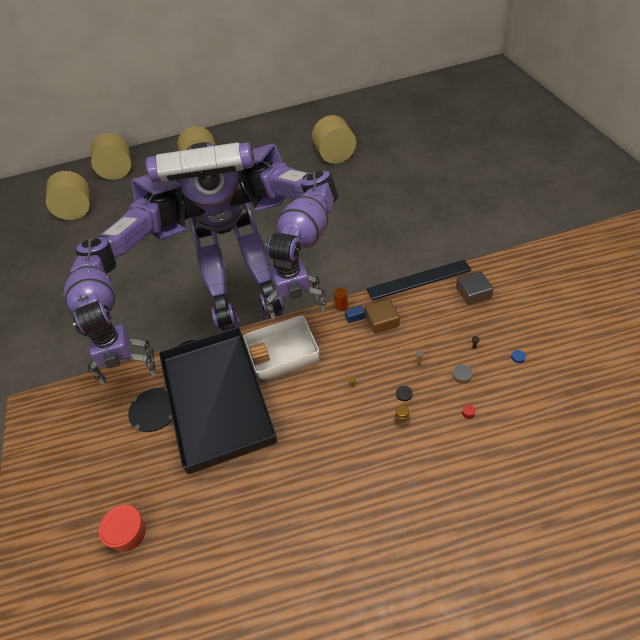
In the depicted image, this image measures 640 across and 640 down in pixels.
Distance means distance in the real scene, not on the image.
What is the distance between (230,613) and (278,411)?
532mm

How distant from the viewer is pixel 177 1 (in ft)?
11.794

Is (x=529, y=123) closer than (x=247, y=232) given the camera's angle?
No

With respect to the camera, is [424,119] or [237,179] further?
[424,119]

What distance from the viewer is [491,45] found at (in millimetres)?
4479

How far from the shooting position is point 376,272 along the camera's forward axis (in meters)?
3.063

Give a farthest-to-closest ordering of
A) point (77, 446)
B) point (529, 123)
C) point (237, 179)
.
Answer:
point (529, 123)
point (237, 179)
point (77, 446)

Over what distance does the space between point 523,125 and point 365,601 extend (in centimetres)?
353.8

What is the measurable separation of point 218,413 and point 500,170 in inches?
107.42

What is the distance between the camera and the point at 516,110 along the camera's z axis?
3981 mm

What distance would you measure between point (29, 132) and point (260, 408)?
133.21 inches

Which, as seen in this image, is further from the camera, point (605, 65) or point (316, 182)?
point (605, 65)

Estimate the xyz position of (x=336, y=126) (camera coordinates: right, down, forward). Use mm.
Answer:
(108, -1268, 3606)

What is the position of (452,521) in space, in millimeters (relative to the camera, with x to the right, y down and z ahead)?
(322, 490, 1339)

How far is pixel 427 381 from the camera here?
5.263ft

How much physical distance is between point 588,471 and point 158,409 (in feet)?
3.886

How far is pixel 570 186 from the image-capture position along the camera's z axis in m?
3.373

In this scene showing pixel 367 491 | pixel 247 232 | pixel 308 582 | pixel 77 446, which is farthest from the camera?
pixel 247 232

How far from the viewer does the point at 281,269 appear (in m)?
1.441

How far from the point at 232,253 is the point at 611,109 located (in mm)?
2607

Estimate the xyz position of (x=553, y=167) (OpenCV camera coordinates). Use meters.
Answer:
(1.489, -0.973, 3.510)

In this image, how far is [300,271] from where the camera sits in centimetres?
147.3

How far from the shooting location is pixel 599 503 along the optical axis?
133.1cm
